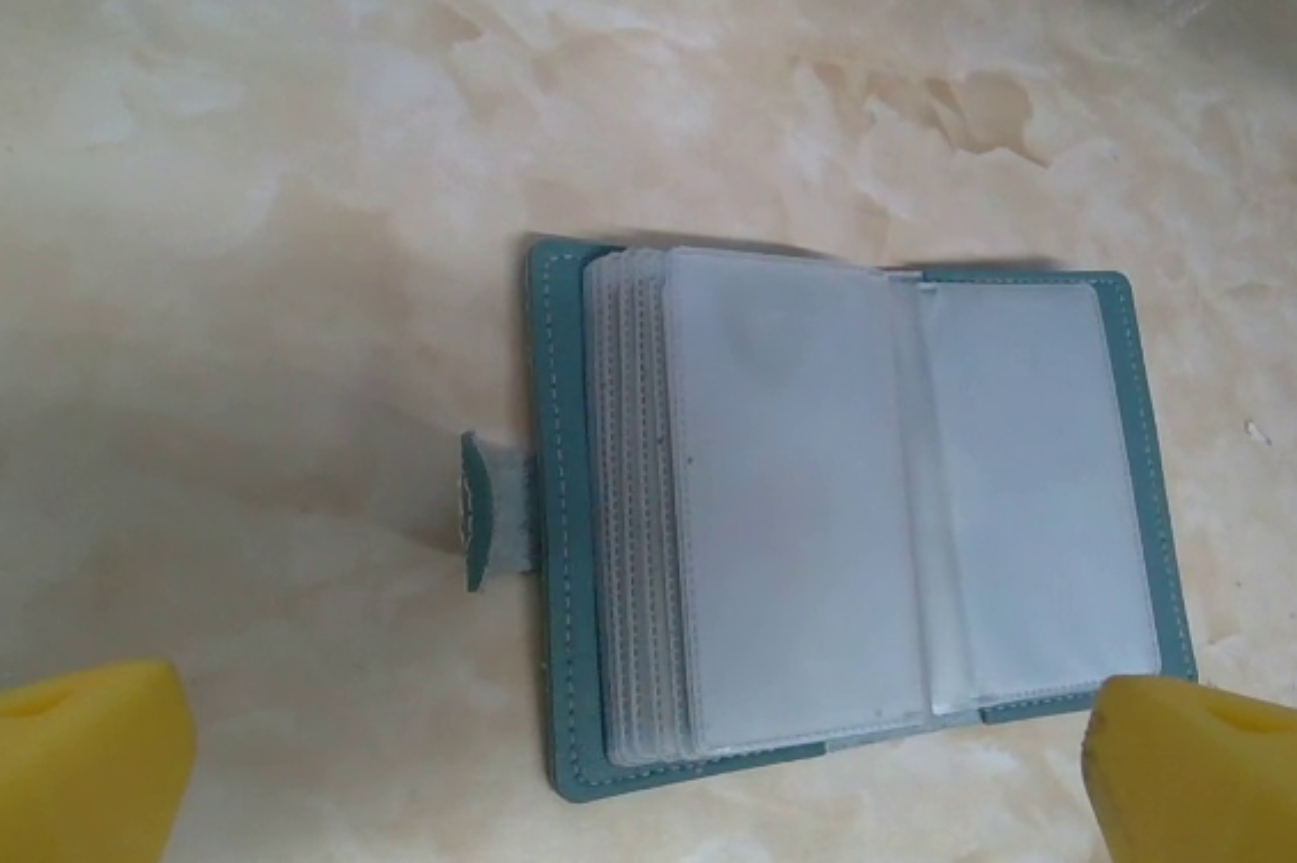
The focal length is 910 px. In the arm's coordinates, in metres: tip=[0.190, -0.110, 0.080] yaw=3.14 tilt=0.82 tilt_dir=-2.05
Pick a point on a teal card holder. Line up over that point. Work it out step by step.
Teal card holder: at (855, 515)
Spot straight below the gripper: (454, 671)
Error right in the picture ≈ 0.080 m
Error up in the picture ≈ 0.030 m
Picture right, in the arm's axes = (cos(yaw), sin(yaw)) = (cos(3.14), sin(3.14)) = (-1.000, 0.002)
Picture up, in the arm's axes = (-sin(yaw), cos(yaw)) = (-0.002, -1.000)
Move = error right * picture right + error up * picture up = 0.080 * (-1.000, 0.002) + 0.030 * (-0.002, -1.000) = (-0.080, -0.030) m
Target = tip + move = (0.190, -0.110) + (-0.080, -0.030) = (0.110, -0.140) m
Distance to move = sqrt((-0.080)^2 + (-0.030)^2) = 0.085 m
Lined up already (within 0.02 m)? 0.085 >= 0.02, so no
